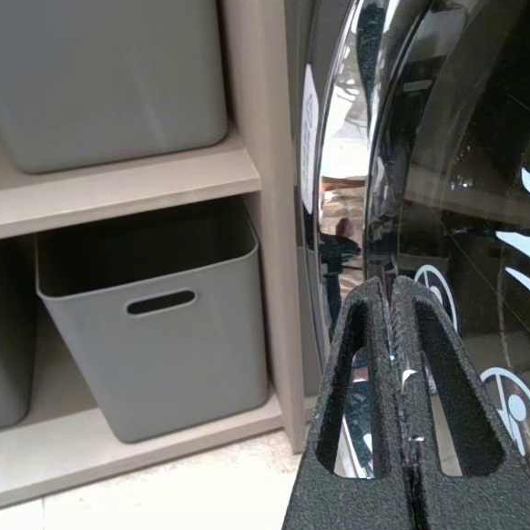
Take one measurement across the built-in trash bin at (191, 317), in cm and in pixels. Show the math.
Physical size ≈ 24.1 cm
Edge pixels: (65, 341), (260, 304)
Size in the image = sqrt((260 - 65)^2 + (341 - 304)^2) = 198 px
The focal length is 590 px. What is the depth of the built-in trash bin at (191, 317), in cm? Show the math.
Depth = focal length * physical size / size in the image = 590 * 24.1 / 198 = 71.8 cm
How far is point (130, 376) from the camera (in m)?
0.772
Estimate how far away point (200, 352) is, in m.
0.790
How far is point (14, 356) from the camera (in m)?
0.868
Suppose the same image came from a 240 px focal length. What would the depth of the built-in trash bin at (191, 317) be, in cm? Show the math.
Depth = focal length * physical size / size in the image = 240 * 24.1 / 198 = 29.2 cm
